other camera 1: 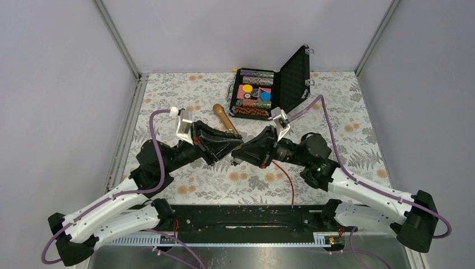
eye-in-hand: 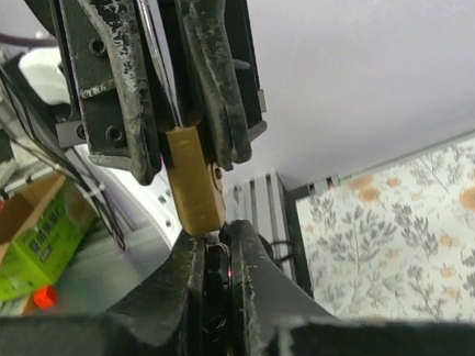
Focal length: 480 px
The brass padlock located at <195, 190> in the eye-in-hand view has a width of 11 mm.
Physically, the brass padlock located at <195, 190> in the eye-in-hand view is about 27 mm in length.
